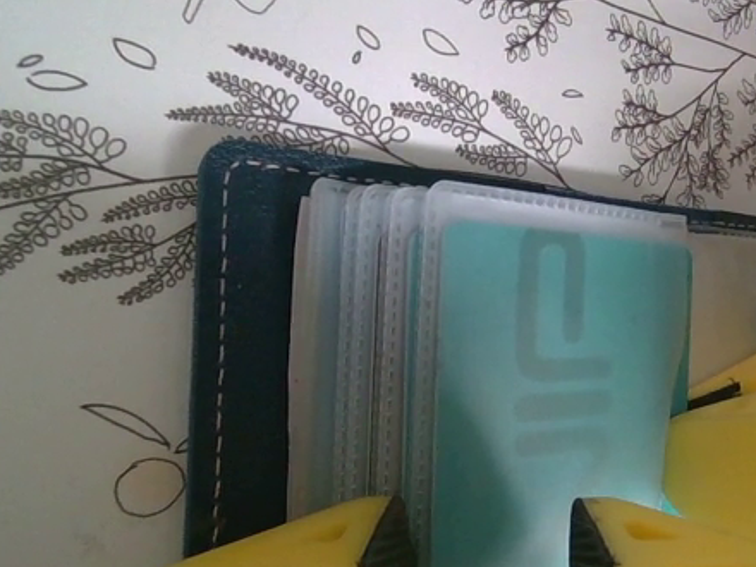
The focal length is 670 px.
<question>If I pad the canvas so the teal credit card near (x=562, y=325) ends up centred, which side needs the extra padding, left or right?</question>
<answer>right</answer>
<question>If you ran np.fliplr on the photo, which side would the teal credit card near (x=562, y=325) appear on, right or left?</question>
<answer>left</answer>
